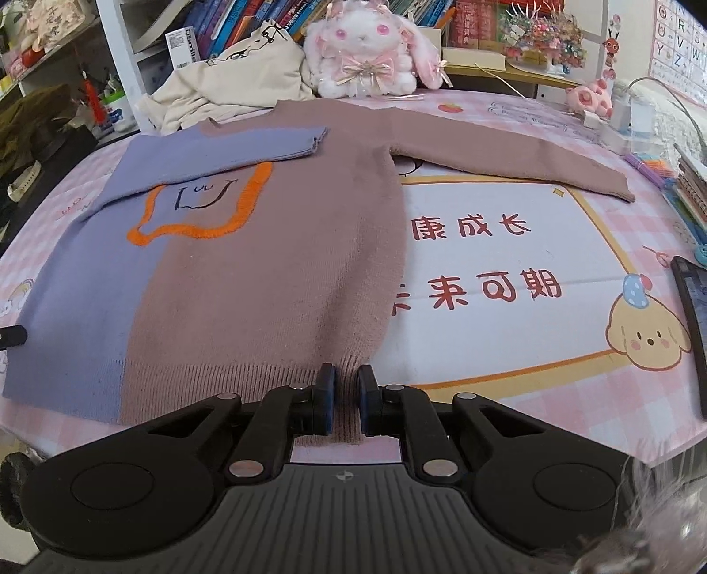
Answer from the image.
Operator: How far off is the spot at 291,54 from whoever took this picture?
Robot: 0.443 meters.
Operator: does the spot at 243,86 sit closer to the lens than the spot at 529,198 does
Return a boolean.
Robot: False
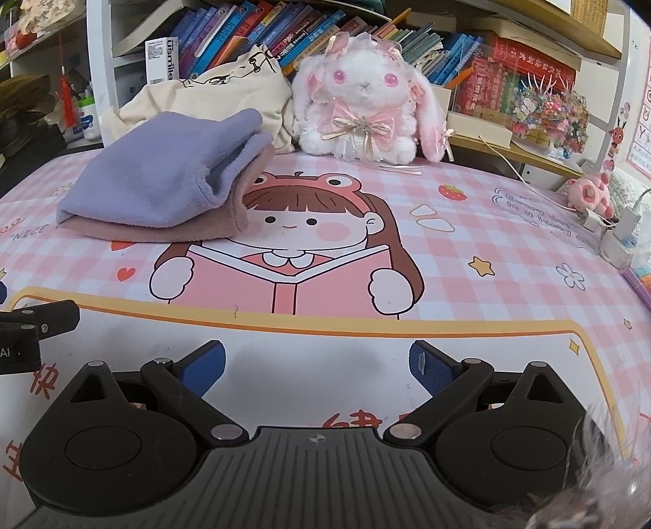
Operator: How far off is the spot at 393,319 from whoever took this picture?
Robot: 0.192 meters.
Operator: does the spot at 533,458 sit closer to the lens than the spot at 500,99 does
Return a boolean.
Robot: True
